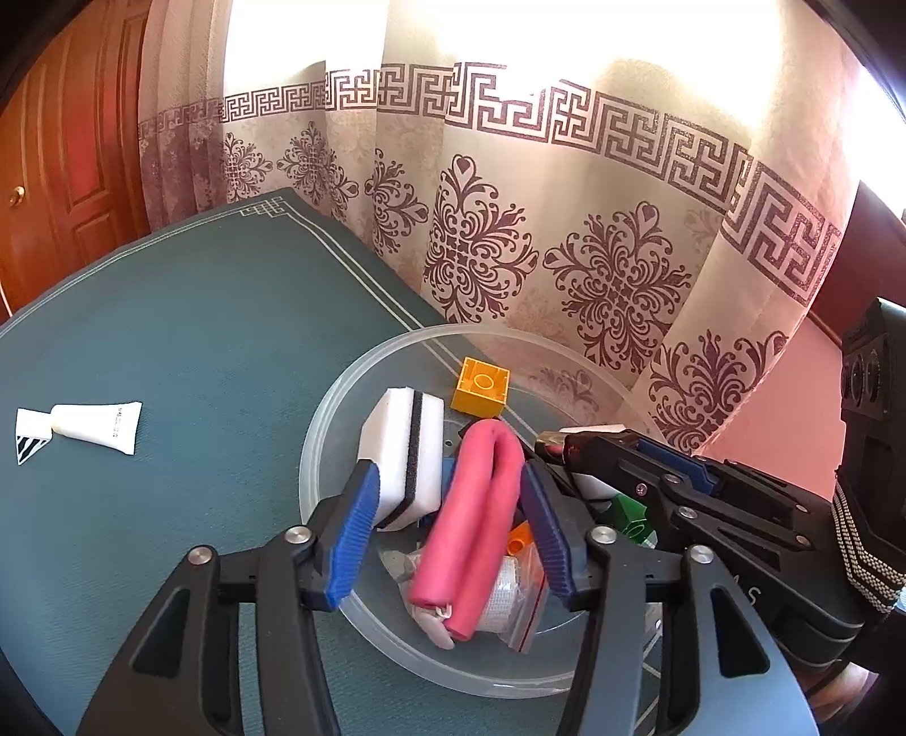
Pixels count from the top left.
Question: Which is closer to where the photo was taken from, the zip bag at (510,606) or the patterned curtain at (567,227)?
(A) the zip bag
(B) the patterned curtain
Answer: A

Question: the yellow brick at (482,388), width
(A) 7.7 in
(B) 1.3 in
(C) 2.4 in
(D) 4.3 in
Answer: B

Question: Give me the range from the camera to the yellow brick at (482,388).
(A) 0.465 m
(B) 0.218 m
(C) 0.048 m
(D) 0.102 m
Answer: B

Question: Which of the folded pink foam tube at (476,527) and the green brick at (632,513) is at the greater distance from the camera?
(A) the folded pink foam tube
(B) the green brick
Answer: B

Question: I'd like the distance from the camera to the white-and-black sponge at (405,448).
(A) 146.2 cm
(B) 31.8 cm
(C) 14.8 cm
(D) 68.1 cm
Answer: C

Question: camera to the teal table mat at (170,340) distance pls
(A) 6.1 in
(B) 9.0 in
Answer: B

